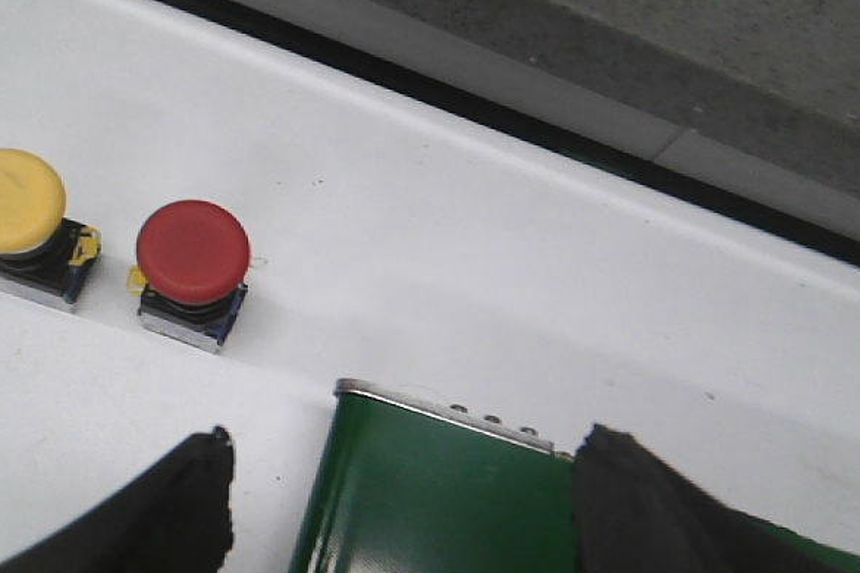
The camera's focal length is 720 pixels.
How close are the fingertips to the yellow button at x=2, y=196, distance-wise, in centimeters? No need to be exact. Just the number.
20

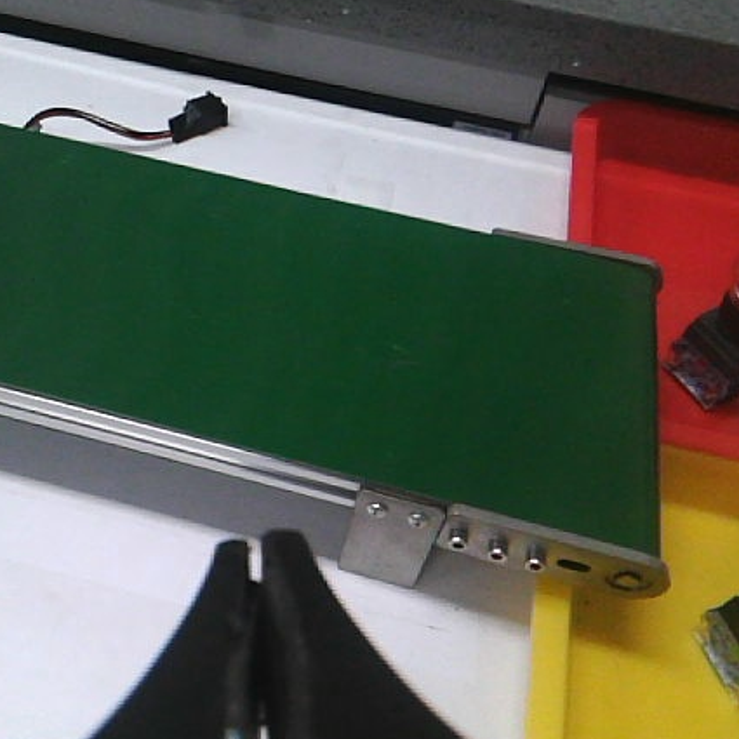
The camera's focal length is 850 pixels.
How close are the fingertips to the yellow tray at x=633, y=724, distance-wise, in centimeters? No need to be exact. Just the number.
28

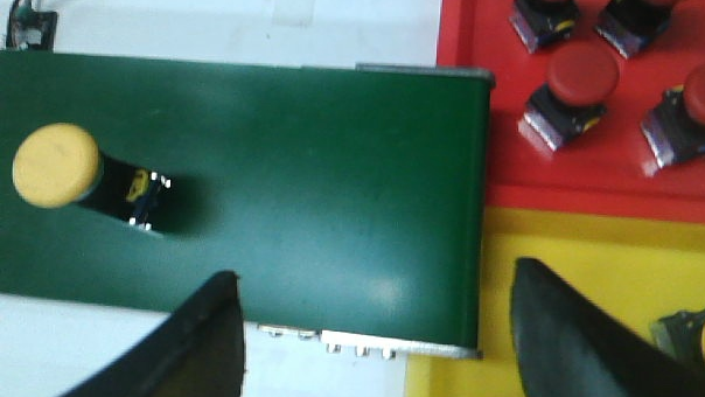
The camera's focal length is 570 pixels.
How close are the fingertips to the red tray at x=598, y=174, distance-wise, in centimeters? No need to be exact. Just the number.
28

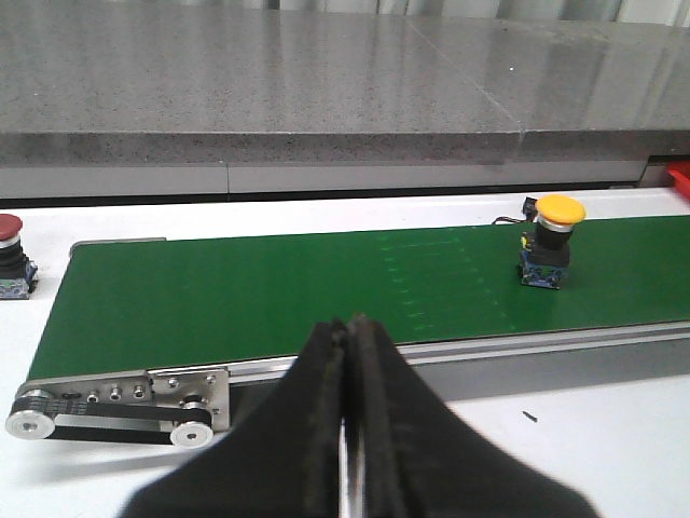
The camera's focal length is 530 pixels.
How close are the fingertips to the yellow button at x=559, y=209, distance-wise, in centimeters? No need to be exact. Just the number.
38

